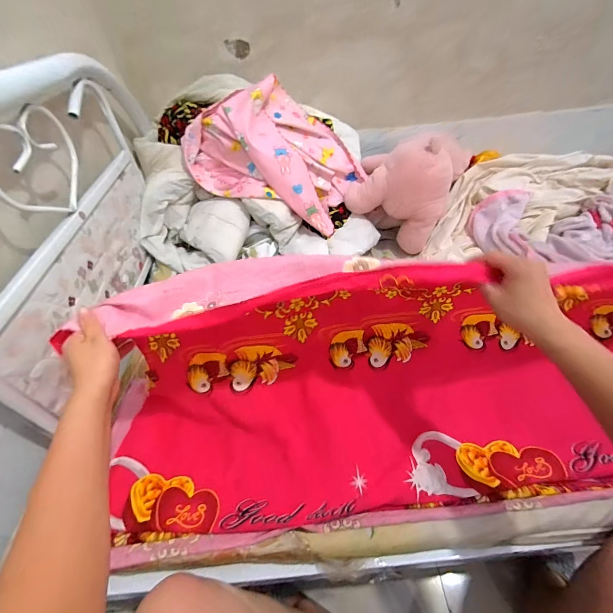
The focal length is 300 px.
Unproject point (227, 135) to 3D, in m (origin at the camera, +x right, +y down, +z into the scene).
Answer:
(-0.235, -0.508, 0.904)

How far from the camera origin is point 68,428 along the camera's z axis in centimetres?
32.2

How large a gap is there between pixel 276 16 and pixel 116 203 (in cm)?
79.8

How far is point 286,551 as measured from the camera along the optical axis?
1.604ft

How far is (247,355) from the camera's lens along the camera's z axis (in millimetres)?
625

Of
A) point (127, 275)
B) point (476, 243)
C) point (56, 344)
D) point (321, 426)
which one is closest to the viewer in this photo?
point (56, 344)

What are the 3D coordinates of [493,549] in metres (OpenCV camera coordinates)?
(0.307, 0.399, 0.501)

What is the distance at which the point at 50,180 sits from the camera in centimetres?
68.5

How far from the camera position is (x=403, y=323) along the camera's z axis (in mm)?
673

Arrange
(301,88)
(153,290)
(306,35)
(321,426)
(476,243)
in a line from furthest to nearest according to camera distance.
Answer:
(301,88) → (306,35) → (476,243) → (321,426) → (153,290)

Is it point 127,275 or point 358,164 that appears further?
point 358,164

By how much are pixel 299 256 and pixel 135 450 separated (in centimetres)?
49.7

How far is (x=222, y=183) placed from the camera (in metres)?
0.996

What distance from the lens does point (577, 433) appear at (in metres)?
0.533

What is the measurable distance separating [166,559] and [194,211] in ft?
2.997

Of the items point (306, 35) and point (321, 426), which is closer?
point (321, 426)

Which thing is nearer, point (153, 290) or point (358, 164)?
point (153, 290)

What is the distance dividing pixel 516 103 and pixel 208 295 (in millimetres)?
1540

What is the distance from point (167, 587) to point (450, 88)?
157.9cm

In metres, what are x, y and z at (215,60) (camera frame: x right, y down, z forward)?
(-0.309, -0.837, 1.036)

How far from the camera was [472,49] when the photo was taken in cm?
103.3

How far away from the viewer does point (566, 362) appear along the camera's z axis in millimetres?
331

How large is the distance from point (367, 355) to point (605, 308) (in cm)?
59.5
